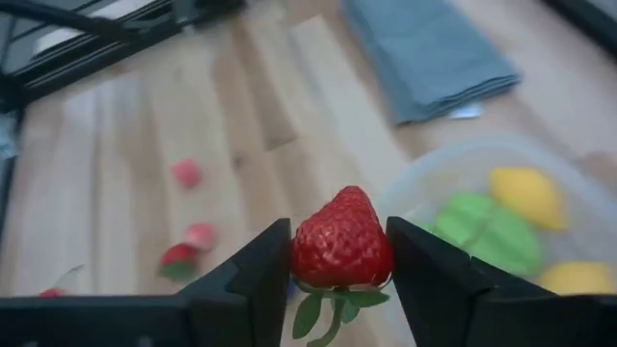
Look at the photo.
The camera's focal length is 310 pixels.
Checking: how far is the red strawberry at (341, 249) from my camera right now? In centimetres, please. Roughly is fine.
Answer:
roughly 9 cm
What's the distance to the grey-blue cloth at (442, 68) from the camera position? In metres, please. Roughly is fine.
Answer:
roughly 0.34 m
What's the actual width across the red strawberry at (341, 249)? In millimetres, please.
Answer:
roughly 27 mm
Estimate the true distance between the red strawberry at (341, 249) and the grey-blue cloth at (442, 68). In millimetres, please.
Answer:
roughly 317 mm
